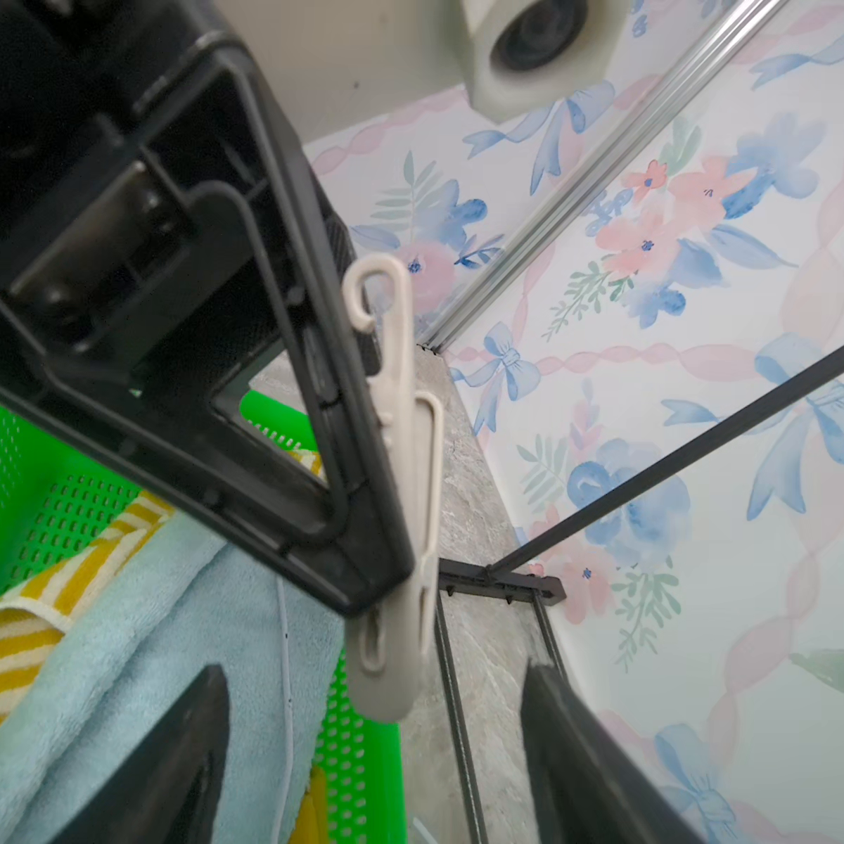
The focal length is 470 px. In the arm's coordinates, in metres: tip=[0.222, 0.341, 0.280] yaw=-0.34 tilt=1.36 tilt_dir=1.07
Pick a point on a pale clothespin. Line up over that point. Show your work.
Pale clothespin: at (414, 504)
Where the gripper would land: (390, 692)
Offset right in the picture ~ -0.018 m (measured parallel to the ground, though from here the point appears right of the landing spot)
Offset up in the picture ~ 0.017 m
Picture right, in the arm's axes = (cos(yaw), sin(yaw)) = (cos(-0.34), sin(-0.34)) = (0.943, -0.333)
Picture up, in the arm's axes = (-sin(yaw), cos(yaw)) = (0.333, 0.943)
Move = offset right * picture right + offset up * picture up = -0.018 * (0.943, -0.333) + 0.017 * (0.333, 0.943) = (-0.011, 0.022) m
New position = tip + move = (0.222, 0.341) + (-0.011, 0.022) = (0.211, 0.363) m
Distance to move = sqrt((-0.011)**2 + 0.022**2) = 0.025 m
Lined up to begin with (within 0.02 m)? 0.025 >= 0.02, so no
